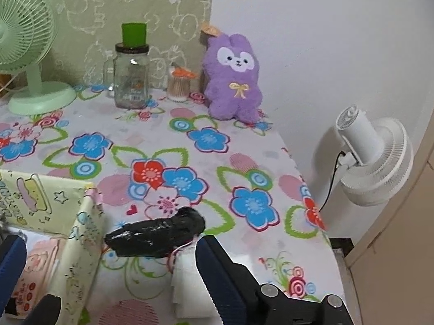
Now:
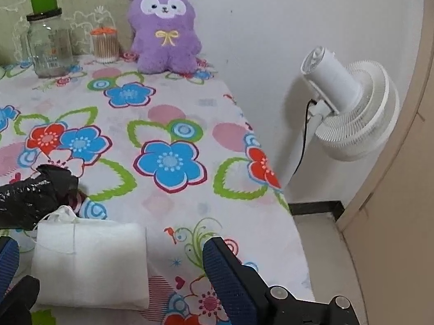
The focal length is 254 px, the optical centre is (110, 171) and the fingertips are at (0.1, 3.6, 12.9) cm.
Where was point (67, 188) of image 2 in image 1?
[201, 226]
